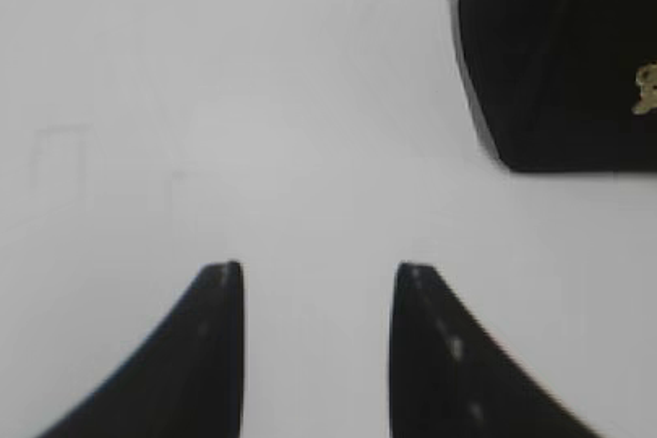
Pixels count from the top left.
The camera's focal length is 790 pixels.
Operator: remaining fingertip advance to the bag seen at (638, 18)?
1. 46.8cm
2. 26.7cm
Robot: 2. 26.7cm
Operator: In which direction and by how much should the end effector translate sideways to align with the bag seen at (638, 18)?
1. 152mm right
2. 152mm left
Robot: 1. 152mm right
